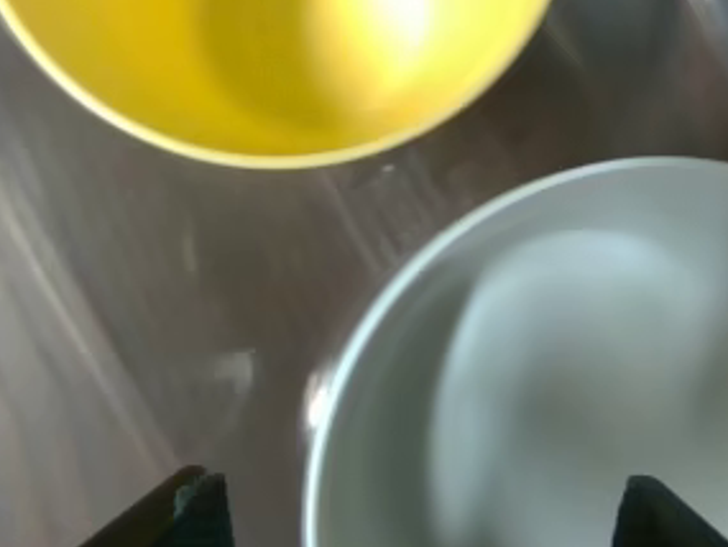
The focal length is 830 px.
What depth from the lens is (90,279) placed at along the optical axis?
187mm

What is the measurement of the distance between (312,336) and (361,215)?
0.029 m

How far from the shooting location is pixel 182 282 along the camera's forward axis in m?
0.188

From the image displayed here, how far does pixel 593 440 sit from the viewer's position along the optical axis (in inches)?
7.64

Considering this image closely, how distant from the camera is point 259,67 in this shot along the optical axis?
0.183 metres

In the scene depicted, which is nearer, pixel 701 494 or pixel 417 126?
pixel 417 126

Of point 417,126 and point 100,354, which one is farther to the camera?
point 100,354

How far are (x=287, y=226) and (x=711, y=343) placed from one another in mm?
103

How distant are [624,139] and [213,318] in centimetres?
10.4

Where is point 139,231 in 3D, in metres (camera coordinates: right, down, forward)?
(-0.050, -0.010, 0.187)

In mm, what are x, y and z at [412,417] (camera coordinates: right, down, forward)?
(11, 33, 192)

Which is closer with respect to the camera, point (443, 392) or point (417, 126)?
point (417, 126)

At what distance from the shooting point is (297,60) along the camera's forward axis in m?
0.184

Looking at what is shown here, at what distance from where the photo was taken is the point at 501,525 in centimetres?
19.4

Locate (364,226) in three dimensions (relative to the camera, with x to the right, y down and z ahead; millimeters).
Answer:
(0, -11, 190)

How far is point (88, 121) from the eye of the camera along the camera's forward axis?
0.186m

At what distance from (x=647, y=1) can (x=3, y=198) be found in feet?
0.507

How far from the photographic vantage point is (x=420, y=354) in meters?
0.191

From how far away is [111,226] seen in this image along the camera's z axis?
18.7 centimetres

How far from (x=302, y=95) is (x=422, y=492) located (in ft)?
0.308

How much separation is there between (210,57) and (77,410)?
0.083 meters
